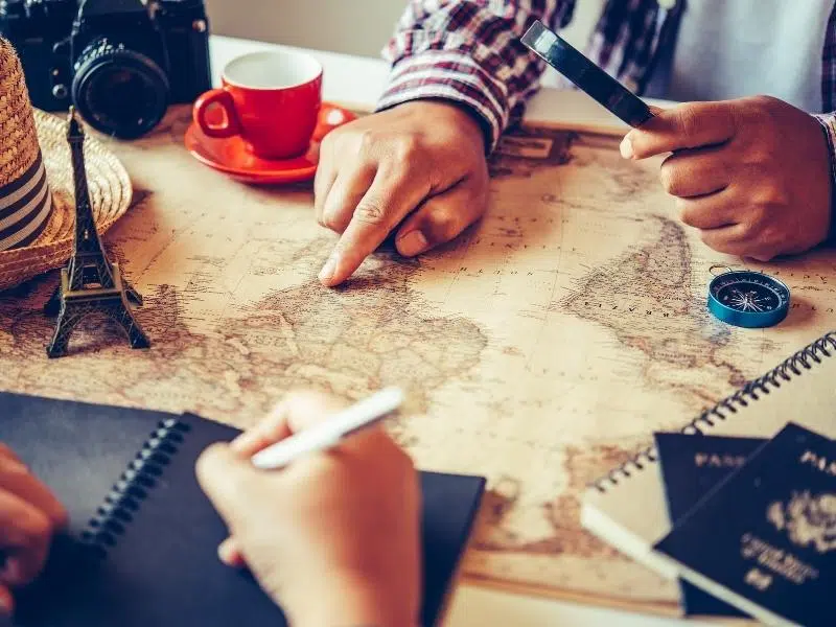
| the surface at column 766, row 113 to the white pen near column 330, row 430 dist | 394 millimeters |
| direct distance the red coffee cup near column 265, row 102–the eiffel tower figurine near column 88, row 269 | 193 millimeters |
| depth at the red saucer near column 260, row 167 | 937 millimeters |
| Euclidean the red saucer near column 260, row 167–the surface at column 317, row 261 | 109 millimeters |
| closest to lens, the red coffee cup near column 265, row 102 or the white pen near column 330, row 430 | the white pen |
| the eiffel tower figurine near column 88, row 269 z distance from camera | 785 millimeters |
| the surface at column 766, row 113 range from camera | 867 millimeters |
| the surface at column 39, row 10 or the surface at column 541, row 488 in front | the surface at column 541, row 488 |
